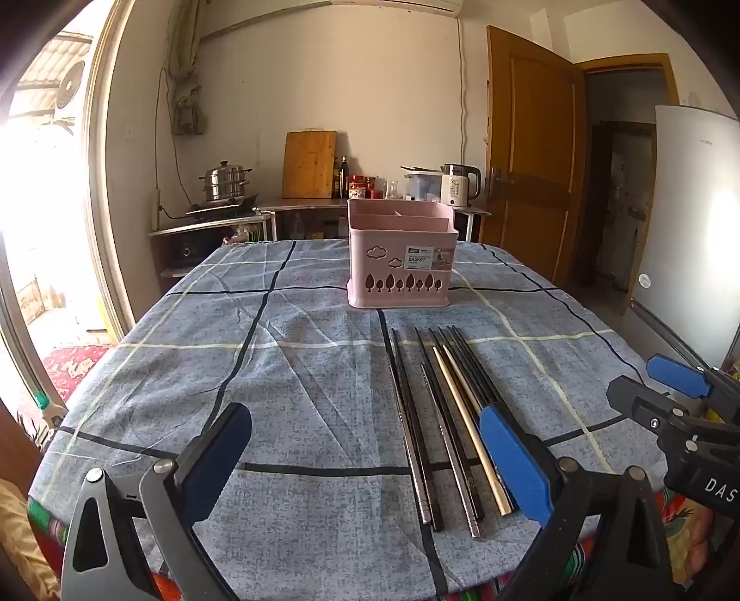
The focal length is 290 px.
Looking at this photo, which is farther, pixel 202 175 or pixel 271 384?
pixel 202 175

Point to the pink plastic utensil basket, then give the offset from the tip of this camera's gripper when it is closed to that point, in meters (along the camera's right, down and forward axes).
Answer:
(401, 273), offset (0.048, -0.103, 0.249)

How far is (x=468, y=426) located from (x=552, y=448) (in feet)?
0.27

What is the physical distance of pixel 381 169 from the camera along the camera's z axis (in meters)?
1.59

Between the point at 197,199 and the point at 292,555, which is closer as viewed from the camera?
the point at 292,555

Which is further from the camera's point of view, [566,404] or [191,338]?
[191,338]

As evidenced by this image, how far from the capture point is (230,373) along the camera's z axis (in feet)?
0.86

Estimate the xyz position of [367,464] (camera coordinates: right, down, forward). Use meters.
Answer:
(0.001, 0.101, 0.187)

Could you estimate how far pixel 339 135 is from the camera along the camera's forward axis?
4.810 feet

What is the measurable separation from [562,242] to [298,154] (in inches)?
70.88

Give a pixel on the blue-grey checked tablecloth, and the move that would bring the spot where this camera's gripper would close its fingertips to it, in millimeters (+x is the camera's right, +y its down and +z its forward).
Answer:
(301,370), offset (-64, 11, 143)

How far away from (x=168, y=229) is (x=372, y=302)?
139.9 cm

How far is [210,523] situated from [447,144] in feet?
6.56

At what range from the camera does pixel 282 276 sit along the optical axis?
1.544ft

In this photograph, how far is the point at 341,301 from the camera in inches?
16.17

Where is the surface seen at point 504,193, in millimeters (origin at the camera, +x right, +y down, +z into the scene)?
(788, -743, 1361)

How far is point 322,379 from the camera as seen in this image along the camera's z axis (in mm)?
265

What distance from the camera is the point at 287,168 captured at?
1494 millimetres

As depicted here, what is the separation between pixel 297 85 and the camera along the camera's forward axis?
1262 mm
